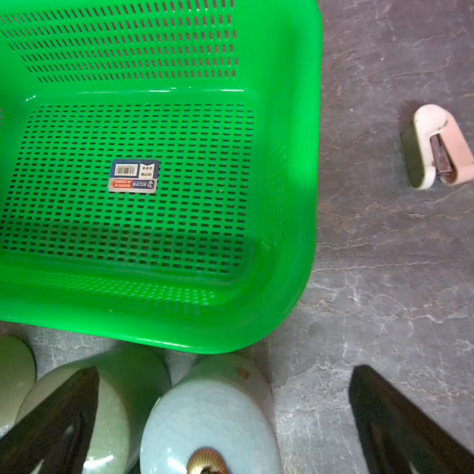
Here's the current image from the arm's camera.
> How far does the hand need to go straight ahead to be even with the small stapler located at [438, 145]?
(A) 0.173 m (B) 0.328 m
A
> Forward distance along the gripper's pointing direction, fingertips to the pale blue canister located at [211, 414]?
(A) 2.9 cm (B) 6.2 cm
A
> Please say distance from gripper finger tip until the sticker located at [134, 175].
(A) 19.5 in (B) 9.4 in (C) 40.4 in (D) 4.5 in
B
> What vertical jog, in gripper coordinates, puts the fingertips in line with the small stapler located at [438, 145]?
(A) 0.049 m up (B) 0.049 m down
A
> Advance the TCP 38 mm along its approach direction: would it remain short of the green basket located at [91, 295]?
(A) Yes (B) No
A
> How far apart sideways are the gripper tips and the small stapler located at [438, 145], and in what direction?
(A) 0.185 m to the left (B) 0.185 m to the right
B
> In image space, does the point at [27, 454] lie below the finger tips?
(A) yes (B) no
A
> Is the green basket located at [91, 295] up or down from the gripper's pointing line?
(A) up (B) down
B
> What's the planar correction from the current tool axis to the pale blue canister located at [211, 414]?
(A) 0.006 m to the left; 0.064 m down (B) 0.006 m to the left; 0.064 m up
A
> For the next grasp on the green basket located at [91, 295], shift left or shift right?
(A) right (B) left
B
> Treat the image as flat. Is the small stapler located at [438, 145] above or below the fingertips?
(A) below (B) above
B
